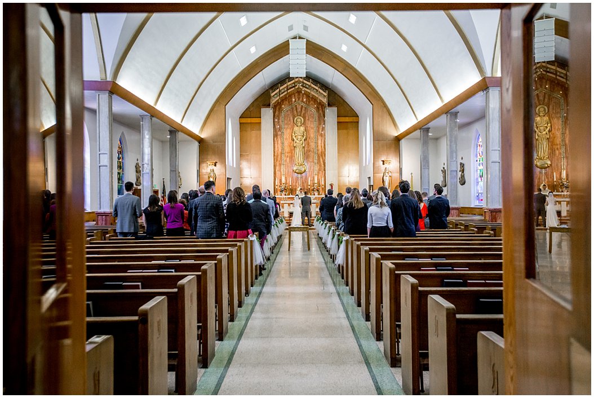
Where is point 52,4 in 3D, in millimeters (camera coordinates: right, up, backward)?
(-742, 591, -1438)

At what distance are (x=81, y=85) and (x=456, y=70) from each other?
12486mm

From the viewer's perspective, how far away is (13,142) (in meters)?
1.17

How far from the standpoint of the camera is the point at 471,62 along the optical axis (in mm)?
11867

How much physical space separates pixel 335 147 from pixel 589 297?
22463 mm

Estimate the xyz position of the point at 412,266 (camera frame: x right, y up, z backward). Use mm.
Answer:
(958, -557, -3916)

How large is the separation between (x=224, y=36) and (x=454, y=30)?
7.26 metres

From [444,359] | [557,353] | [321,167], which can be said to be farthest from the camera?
[321,167]

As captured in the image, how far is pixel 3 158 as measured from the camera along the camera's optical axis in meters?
1.15

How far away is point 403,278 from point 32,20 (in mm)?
2574

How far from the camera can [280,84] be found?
2225 cm

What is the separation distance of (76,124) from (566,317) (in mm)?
1730

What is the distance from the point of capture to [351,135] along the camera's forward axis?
23.9 metres

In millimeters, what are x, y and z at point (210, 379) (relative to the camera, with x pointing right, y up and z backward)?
(-596, -1241, -3266)

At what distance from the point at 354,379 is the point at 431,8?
2.39m

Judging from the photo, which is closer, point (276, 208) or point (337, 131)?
point (276, 208)

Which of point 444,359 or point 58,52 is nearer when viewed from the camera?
point 58,52

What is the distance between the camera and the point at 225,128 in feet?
65.6

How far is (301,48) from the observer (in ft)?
46.4

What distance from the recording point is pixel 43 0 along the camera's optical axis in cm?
133

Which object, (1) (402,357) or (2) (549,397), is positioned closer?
(2) (549,397)

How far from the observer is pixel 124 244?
19.5 feet

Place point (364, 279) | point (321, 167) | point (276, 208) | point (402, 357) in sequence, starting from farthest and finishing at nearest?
1. point (321, 167)
2. point (276, 208)
3. point (364, 279)
4. point (402, 357)
